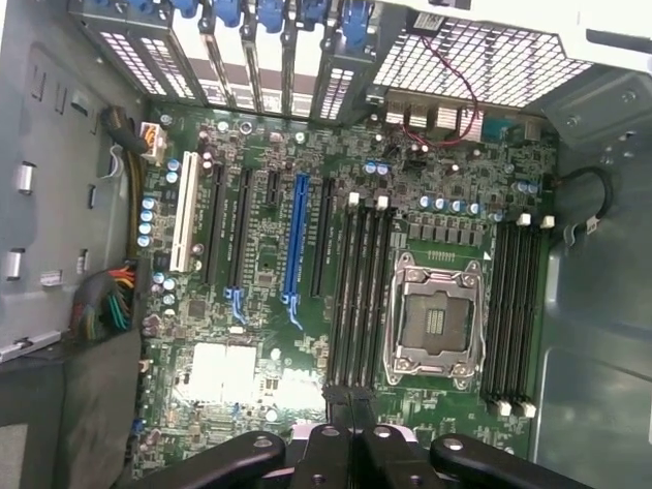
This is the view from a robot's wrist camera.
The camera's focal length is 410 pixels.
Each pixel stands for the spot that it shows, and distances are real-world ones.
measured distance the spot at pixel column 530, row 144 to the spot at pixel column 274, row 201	21.0cm
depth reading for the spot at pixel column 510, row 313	32.5cm
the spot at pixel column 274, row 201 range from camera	30.6cm
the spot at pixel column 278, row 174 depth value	30.5cm
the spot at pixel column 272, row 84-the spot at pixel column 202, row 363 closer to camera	the spot at pixel column 272, row 84
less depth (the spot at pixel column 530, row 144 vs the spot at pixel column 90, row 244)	the spot at pixel column 90, row 244
